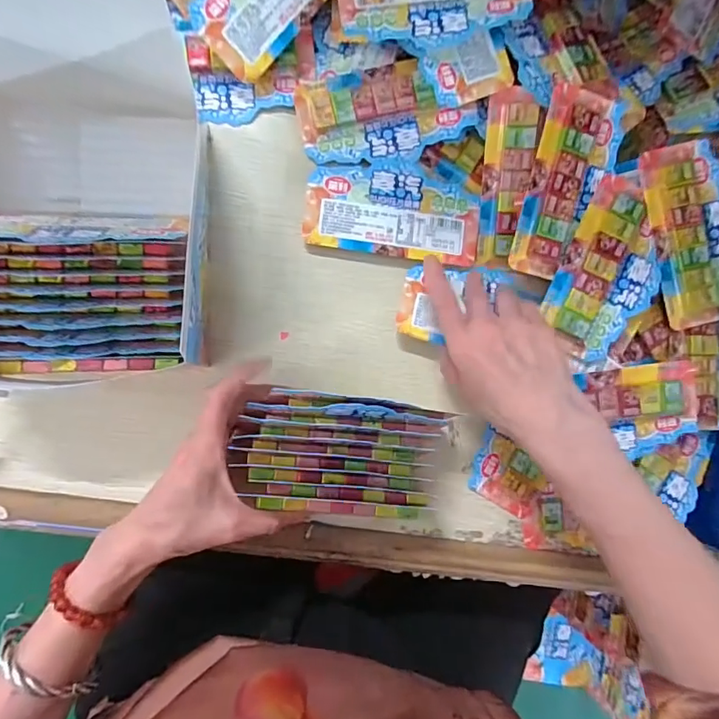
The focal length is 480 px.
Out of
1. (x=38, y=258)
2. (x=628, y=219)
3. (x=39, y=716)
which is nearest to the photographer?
(x=39, y=716)

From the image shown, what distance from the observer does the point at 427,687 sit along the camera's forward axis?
11.58 inches

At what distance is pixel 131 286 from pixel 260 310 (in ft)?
0.320

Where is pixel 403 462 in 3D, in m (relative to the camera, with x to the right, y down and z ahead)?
(0.033, 0.077, 0.358)

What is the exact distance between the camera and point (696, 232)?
38.4 cm

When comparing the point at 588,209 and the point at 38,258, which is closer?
the point at 38,258

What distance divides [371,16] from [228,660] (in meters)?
0.451

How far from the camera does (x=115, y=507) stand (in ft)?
1.194

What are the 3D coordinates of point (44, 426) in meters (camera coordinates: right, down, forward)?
(-0.236, 0.050, 0.358)

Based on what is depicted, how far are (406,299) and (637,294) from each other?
18.9cm

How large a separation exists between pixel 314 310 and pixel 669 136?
0.362 metres

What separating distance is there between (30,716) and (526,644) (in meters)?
0.417

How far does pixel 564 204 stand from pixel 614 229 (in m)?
0.046

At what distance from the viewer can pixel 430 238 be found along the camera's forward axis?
1.321 ft

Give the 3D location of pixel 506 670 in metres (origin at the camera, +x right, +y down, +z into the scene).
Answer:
(0.143, 0.304, 0.468)

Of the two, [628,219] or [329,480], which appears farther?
[628,219]

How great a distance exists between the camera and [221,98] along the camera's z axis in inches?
15.31

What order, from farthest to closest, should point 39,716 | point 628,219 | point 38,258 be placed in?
point 628,219 → point 38,258 → point 39,716

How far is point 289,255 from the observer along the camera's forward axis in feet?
1.290

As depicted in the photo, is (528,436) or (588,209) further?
(588,209)

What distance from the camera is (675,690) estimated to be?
28.2cm

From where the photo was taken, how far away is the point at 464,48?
380 mm

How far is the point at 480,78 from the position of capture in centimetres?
38.4
